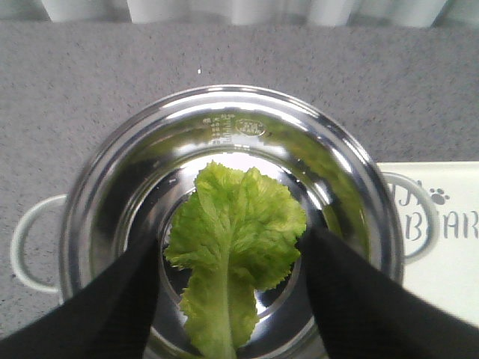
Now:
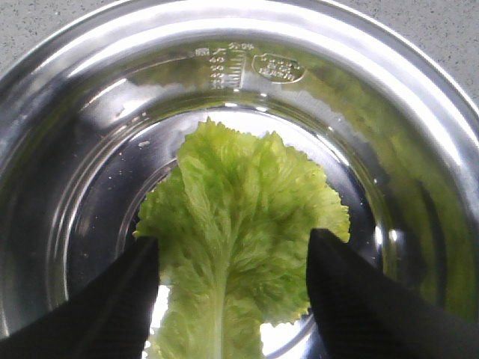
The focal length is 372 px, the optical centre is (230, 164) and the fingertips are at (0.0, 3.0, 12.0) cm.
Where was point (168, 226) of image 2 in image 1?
[190, 229]
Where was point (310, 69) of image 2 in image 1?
[267, 126]
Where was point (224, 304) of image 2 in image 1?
[228, 271]
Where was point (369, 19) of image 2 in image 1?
[294, 98]
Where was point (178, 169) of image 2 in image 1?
[195, 193]
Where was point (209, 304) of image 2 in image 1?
[218, 272]
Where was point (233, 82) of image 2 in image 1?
[227, 138]
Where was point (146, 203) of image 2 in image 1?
[175, 216]
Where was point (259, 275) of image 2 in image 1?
[250, 256]
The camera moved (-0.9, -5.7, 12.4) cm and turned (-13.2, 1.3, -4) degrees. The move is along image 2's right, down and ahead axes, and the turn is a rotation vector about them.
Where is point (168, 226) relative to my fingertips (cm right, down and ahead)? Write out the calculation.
Match in image 1: (190, 229)
Lens distortion: small
Corrected for the turn = (190, 229) rotated by (13.2, -1.3, 4) degrees = (181, 140)
Shift in y = 140 - 226 = -86 px
Pixels from centre = 140 - 164 = -24 px
Depth = (focal length × move down - pixels from centre × move ahead) / shift = (372 × (-5.7) - (-24) × 12.4) / (-86) = (-2120.4 - (-297.6)) / (-86) = -1822.8 / (-86) = 21.2 cm
Right of the camera = (x - centre x) × depth / focal length = (168 - 230) × 21.2 / 372 = -3.5 cm
Down from the camera = (y - centre y) × depth / focal length = (226 - 164) × 21.2 / 372 = 3.5 cm
From the fingertips = (right, down, depth) - fingertips = (-3.5, 3.5, 21.2) - (0.0, 3.0, 12.0) = (-3.5, 0.5, 9.2) cm
Between the fingers? no
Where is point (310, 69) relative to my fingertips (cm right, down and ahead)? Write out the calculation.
Match in image 1: (267, 126)
Lens distortion: small
Corrected for the turn = (267, 126) rotated by (13.2, -1.3, 4) degrees = (266, 39)
Shift in x = 266 - 310 = -44 px
Pixels from centre = 266 - 230 = 36 px
Depth = (focal length × move right - pixels from centre × move ahead) / shift = (372 × (-0.9) - 36 × 12.4) / (-44) = (-334.8 - 446.4) / (-44) = -781.2 / (-44) = 17.8 cm
Right of the camera = (x - centre x) × depth / focal length = (310 - 230) × 17.8 / 372 = 3.8 cm
Down from the camera = (y - centre y) × depth / focal length = (69 - 164) × 17.8 / 372 = -4.5 cm
From the fingertips = (right, down, depth) - fingertips = (3.8, -4.5, 17.8) - (0.0, 3.0, 12.0) = (3.8, -7.5, 5.8) cm
Between the fingers? no
